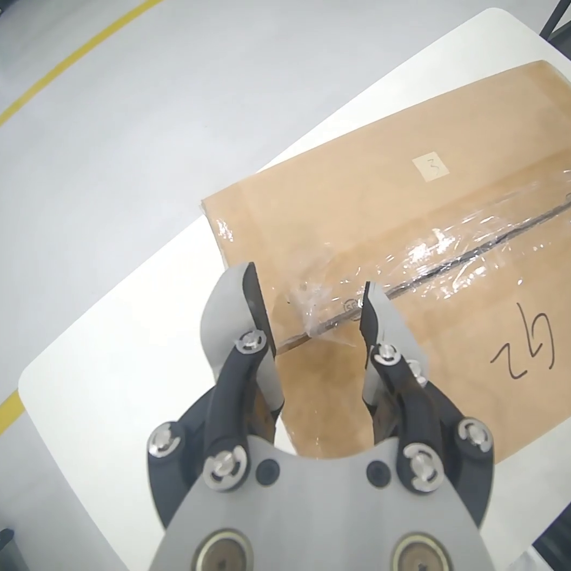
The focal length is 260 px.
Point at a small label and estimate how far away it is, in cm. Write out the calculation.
Position in the image: (432, 167)
Opposite edges: (422, 155), (438, 178)
Size in the image = sqrt((438 - 422)^2 + (178 - 155)^2) = 28 px
Physical size ≈ 2.0 cm
Depth = focal length * physical size / size in the image = 260 * 2.0 / 28 = 18.6 cm
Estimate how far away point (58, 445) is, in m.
0.306
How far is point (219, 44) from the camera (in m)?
1.187
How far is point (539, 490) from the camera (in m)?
0.284
